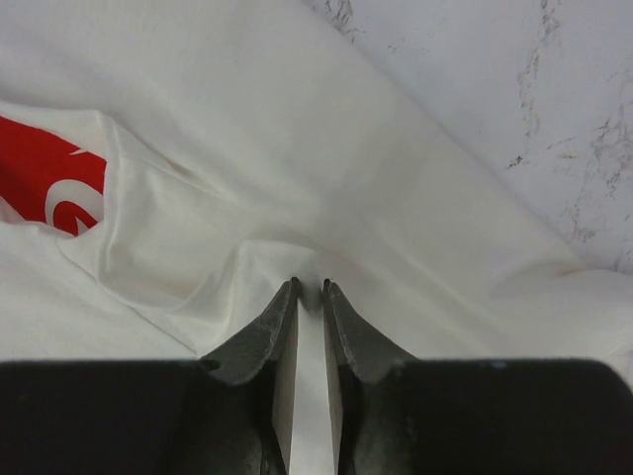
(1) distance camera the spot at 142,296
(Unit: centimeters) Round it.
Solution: Roughly 16 centimeters.
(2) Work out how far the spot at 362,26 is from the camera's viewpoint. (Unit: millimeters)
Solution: Roughly 166 millimeters.
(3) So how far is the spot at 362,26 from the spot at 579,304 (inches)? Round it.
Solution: Roughly 7 inches.
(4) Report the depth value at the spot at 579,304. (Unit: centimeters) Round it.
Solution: Roughly 19 centimeters.
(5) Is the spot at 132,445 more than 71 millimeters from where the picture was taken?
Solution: Nope.
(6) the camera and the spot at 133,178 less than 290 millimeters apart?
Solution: Yep.
